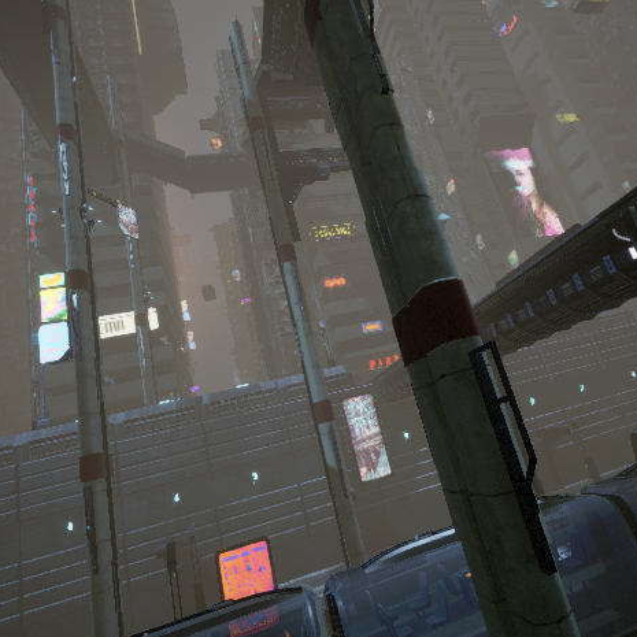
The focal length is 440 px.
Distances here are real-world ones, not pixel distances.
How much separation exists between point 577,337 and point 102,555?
40.8 m

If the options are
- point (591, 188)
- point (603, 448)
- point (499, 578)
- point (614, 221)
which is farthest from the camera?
point (591, 188)

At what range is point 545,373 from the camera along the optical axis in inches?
1528

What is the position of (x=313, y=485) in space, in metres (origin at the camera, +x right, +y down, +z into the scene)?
(-0.29, 12.42, 33.11)

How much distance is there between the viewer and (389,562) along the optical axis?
11.0 metres

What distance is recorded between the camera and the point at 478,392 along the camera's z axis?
7.19 meters

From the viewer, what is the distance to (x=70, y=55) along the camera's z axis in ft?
91.2

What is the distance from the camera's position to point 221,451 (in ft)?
108

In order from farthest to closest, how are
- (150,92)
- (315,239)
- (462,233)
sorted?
(150,92)
(462,233)
(315,239)

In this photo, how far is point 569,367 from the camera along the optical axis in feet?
129

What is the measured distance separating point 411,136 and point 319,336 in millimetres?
33090

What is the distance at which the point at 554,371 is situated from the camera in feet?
128

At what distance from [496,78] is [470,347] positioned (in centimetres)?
6931

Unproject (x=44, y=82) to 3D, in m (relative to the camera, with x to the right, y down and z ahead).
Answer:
(-22.25, -19.31, 36.98)

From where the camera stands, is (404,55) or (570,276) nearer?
(570,276)

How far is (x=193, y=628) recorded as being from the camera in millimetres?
10052

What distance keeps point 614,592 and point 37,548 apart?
32528 millimetres

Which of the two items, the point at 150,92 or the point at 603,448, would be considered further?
the point at 150,92

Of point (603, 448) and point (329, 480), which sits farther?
point (603, 448)

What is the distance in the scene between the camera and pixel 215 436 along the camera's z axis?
109ft

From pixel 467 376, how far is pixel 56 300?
2202cm

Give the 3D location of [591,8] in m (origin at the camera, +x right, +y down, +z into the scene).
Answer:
(32.44, -36.79, 48.95)

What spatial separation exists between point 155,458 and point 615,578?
1123 inches
